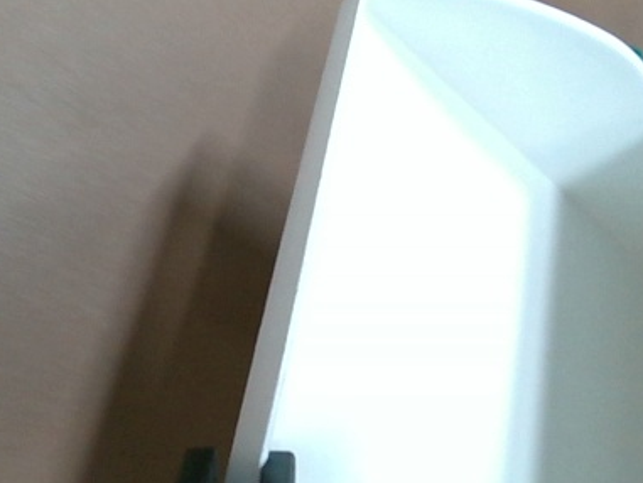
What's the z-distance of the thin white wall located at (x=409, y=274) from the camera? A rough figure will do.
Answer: In camera coordinates, the thin white wall located at (x=409, y=274) has a depth of 0.22 meters.
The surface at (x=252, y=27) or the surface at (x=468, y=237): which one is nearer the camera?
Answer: Of the surface at (x=252, y=27) and the surface at (x=468, y=237), the one in front from the camera's view is the surface at (x=468, y=237).
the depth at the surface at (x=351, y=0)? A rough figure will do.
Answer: The distance between the camera and the surface at (x=351, y=0) comes out to 0.21 meters.
